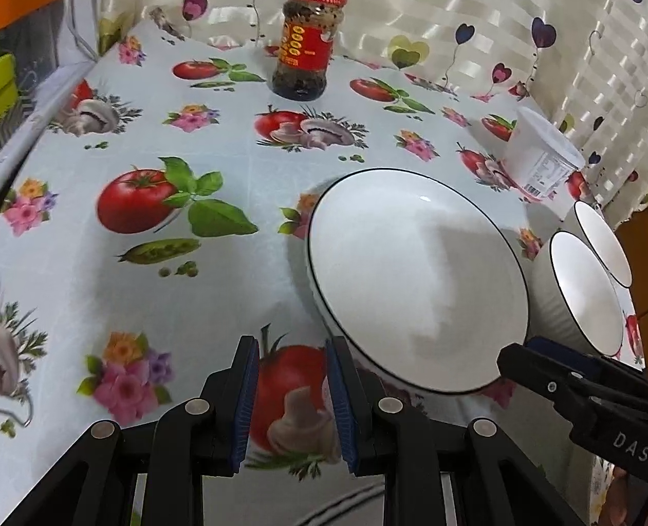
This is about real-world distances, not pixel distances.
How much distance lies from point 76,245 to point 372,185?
0.223 metres

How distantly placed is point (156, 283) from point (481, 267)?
0.243 meters

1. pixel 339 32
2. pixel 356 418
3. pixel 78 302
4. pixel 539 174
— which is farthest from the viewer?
pixel 339 32

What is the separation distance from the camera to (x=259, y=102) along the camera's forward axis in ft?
1.026

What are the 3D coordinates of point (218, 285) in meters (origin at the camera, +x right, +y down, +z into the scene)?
(-0.064, 0.014, 0.186)

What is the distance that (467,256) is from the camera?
246 mm

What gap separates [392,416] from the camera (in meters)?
0.074

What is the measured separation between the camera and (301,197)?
242 mm

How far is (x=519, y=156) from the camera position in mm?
336

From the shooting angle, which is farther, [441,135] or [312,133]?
[441,135]

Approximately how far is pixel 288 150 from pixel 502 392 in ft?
0.877

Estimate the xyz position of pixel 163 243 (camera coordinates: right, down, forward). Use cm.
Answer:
(-10.7, -1.3, 19.1)

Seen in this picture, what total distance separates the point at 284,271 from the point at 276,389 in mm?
75

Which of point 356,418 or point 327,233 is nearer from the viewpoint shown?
point 356,418

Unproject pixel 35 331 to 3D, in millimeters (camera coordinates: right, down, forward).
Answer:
(-179, 43, 133)

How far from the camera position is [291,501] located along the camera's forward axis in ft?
0.424

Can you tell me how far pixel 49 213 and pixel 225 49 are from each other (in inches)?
14.72

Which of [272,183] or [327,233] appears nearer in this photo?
[327,233]

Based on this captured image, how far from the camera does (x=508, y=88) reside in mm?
487

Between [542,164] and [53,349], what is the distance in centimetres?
50.2

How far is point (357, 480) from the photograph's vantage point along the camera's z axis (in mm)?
143

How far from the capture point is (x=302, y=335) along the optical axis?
182 mm

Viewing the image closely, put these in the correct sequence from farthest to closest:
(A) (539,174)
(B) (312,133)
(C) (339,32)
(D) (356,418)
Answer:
(C) (339,32), (A) (539,174), (B) (312,133), (D) (356,418)
